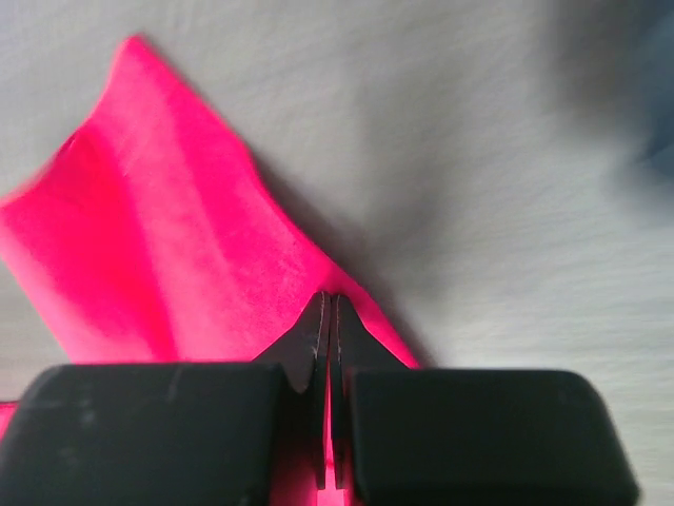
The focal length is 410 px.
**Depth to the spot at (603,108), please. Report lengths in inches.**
~4.4 in

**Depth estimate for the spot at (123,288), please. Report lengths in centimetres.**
~19.2 cm

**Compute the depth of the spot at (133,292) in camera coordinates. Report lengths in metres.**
~0.192 m

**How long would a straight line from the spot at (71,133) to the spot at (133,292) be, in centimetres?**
~7.5 cm

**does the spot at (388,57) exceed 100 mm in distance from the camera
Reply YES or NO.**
YES

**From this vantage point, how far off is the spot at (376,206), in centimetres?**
~14.5 cm

